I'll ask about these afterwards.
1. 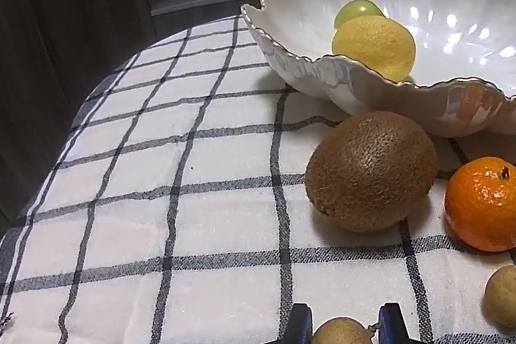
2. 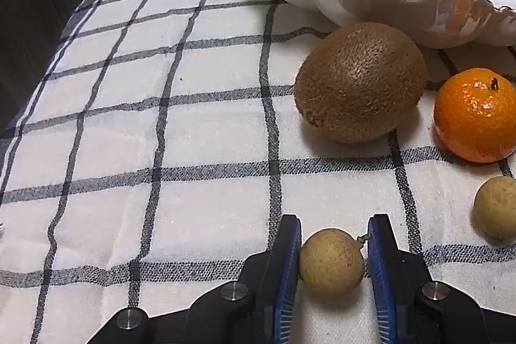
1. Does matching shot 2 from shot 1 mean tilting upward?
no
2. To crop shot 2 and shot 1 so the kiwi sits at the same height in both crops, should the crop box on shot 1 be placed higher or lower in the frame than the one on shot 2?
lower
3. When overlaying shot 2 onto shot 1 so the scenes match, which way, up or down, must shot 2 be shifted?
down
